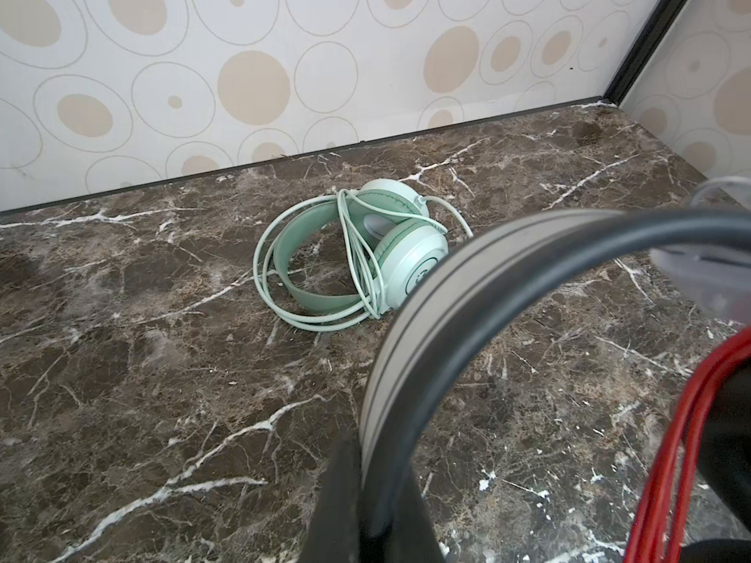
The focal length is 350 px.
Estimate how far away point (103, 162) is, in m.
0.512
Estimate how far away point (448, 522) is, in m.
0.311
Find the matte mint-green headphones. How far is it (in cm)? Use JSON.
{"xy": [384, 215], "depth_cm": 40.1}
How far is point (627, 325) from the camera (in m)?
0.432
